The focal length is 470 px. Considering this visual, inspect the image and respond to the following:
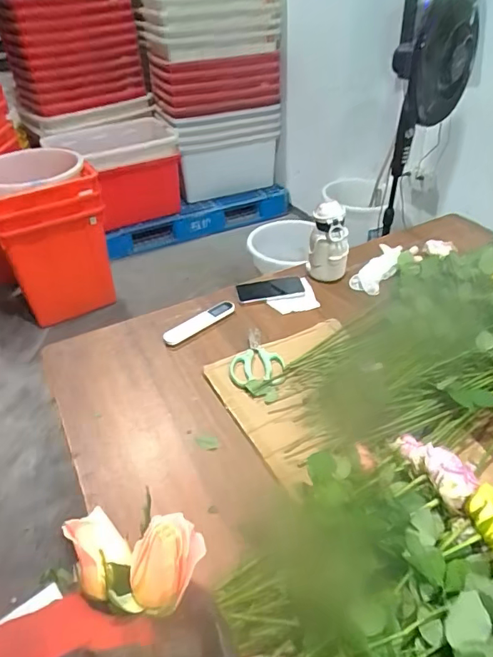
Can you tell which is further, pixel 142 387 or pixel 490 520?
pixel 142 387

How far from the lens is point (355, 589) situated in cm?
52.1

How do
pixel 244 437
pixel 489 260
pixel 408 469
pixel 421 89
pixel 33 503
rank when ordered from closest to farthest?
pixel 408 469 → pixel 244 437 → pixel 489 260 → pixel 33 503 → pixel 421 89

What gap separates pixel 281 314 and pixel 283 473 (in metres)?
0.439

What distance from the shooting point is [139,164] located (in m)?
2.757

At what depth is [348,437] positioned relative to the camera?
0.768 meters

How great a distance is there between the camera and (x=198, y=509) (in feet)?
2.253

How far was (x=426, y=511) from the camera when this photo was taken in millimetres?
557

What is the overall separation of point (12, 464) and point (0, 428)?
240 millimetres

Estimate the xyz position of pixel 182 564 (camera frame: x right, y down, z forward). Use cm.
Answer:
(-3.3, 12.1, 24.4)

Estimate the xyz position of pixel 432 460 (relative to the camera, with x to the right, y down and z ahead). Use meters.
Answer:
(0.237, 0.169, 0.603)

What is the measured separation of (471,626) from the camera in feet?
1.483

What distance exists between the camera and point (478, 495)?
55.2 cm

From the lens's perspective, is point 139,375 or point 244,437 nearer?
point 244,437

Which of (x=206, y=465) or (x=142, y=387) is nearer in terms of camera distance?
(x=206, y=465)

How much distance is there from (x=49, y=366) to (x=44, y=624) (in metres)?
0.810

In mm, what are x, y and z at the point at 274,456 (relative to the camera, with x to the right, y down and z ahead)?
(45, 203, 752)

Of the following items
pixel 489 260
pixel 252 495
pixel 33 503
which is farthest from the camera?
pixel 33 503

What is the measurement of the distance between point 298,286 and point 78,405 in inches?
22.86

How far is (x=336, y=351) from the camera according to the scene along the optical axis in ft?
3.107

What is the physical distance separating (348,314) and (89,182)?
1494mm

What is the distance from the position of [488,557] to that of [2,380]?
192.4 cm

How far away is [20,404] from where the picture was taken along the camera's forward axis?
6.271ft
